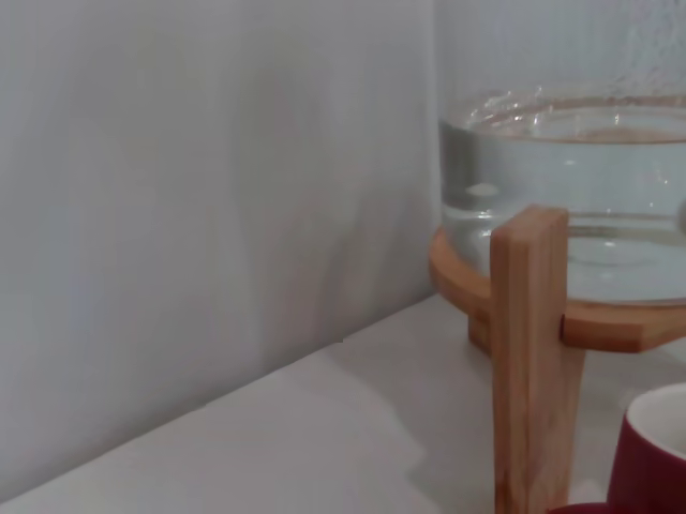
Is the surface at (462,427) nearer to the point the photo was taken from than the surface at (430,177)?
yes
How far apart, point to point, are the surface at (225,408) and the surface at (286,481)? Tell me briefly.
Just about 76 mm.
Tell me how far into the scene the surface at (286,481) sits, measured from the camera. Tell me briefly.
The depth is 330 mm.
Less than 270 mm from the camera: is that where the surface at (151,470) is?
no
Looking at this photo, would you say the surface at (15,333) is nearer to the camera than the surface at (287,331)?
yes
Distance of the surface at (430,177) relative to the surface at (151,470)? Tell me briefly.
Straight line: 284 mm.
